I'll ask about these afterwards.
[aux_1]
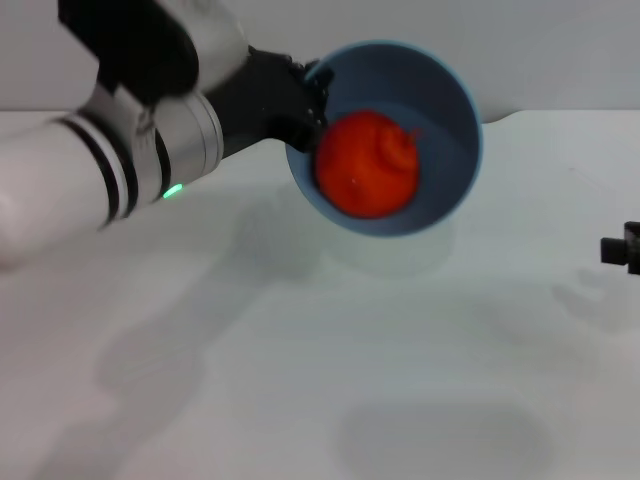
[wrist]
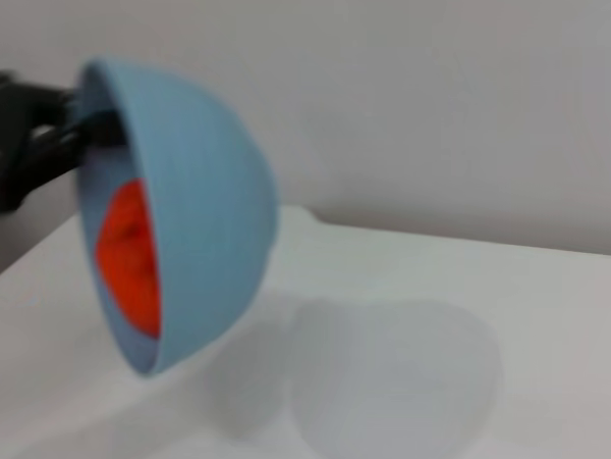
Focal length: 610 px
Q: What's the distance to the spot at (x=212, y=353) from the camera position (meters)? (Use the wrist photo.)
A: approximately 0.515 m
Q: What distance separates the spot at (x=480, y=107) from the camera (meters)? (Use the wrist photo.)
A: approximately 0.510 m
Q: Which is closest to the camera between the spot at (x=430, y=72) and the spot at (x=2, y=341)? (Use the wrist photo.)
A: the spot at (x=430, y=72)
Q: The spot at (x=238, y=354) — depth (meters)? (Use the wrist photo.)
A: approximately 0.502 m
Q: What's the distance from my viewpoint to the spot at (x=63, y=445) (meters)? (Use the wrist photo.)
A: approximately 0.492 m
